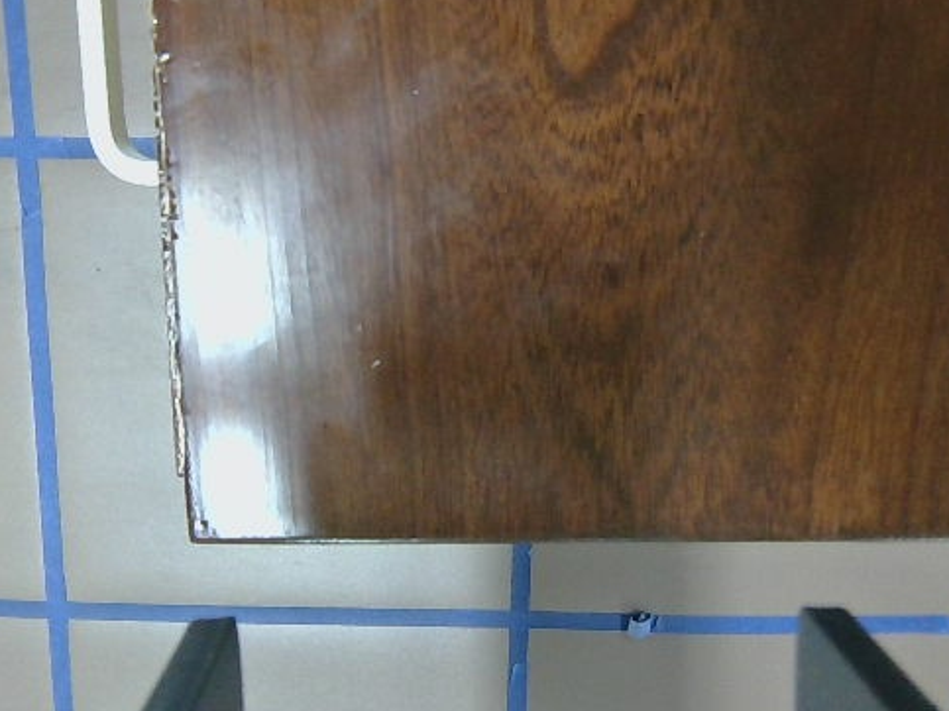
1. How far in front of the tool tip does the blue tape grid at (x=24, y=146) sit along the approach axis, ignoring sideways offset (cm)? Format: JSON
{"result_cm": 28.1}
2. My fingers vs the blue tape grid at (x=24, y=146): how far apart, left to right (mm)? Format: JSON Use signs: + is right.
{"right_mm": -211}
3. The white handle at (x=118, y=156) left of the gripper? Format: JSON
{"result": true}
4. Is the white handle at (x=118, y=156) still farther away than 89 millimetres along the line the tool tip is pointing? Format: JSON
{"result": true}
